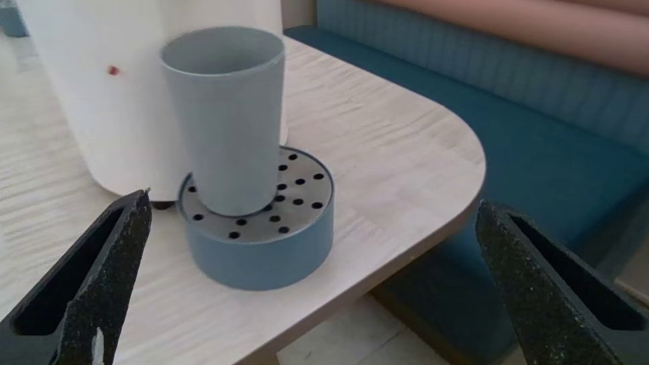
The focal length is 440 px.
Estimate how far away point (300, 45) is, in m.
0.66
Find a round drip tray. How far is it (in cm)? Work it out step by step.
Position in the image: (257, 250)
Edges: (189, 245), (333, 201)
Size in pixels = √((333 - 189)² + (245 - 201)²) = 151 px
Real size ≈ 11.1 cm
Depth = focal length × real size / size in pixels = 440 × 11.1 / 151 = 32.3 cm
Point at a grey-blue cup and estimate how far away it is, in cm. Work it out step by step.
Position in the image: (224, 61)
Edges: (222, 27), (222, 214)
Size in pixels = 214 - 27 = 187 px
Real size ≈ 12.7 cm
Depth = focal length × real size / size in pixels = 440 × 12.7 / 187 = 29.9 cm
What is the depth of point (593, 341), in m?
0.08
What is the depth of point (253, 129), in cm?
27.1
